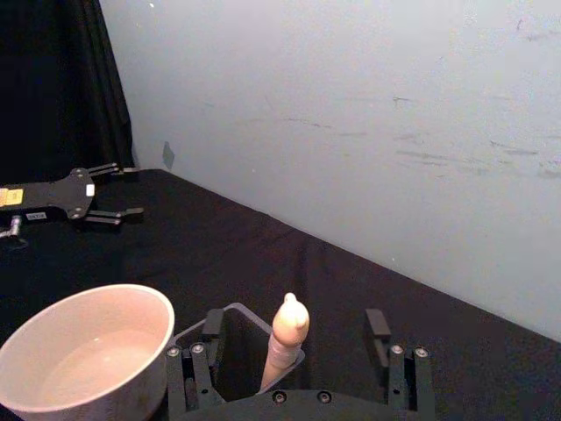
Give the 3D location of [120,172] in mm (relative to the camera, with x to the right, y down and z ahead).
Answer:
(-202, -49, 440)

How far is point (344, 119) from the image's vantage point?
0.45 meters

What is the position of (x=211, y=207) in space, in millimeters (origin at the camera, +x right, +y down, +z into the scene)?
(-131, -7, 675)

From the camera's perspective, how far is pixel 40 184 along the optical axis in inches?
15.42

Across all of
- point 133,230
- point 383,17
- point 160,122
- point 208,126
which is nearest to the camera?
point 383,17

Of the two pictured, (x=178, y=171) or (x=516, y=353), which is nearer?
(x=516, y=353)

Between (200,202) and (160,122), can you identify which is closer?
(200,202)

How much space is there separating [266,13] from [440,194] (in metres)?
0.35

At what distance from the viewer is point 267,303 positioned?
41.1 cm

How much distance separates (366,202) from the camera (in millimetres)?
468

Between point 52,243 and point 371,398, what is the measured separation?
21.19 inches

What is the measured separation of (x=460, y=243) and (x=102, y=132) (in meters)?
0.93

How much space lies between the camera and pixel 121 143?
1.00m

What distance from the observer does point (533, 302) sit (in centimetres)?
35.2

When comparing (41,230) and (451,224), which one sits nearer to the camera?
(451,224)

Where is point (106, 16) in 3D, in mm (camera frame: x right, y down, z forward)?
(-439, -497, 873)

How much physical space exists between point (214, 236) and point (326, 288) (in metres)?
0.22

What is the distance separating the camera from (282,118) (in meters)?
0.54

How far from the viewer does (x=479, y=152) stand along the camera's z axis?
1.131 feet

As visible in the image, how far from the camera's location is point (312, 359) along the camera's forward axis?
0.34 m

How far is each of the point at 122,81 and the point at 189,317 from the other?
787 millimetres

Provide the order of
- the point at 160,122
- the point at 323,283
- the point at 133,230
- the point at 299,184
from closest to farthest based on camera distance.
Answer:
the point at 323,283
the point at 299,184
the point at 133,230
the point at 160,122

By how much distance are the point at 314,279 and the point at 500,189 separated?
0.764ft
